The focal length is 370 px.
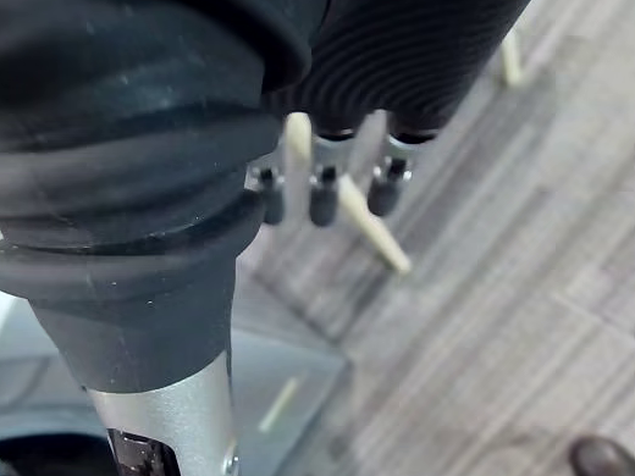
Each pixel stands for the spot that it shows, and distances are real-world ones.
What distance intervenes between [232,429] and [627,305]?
56.4 centimetres

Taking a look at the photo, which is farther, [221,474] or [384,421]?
[384,421]

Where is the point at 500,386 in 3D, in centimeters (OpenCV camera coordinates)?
(25.7, 20.9, 51.0)

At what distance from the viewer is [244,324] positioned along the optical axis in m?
0.459

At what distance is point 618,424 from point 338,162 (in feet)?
1.707

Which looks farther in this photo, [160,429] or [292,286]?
[292,286]

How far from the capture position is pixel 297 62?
6.3cm

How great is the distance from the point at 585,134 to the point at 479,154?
0.466ft

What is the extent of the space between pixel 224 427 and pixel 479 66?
4.08 inches

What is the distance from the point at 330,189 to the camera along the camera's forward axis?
0.574 feet

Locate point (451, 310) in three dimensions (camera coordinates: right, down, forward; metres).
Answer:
(0.210, 0.114, 0.577)

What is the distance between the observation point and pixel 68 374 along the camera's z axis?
272mm

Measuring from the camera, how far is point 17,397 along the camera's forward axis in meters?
0.253

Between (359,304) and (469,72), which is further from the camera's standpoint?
(359,304)

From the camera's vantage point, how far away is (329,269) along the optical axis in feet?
2.371

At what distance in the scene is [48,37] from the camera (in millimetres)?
40

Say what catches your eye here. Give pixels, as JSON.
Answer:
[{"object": "chair leg", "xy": [357, 214]}]

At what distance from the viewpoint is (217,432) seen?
0.252 ft
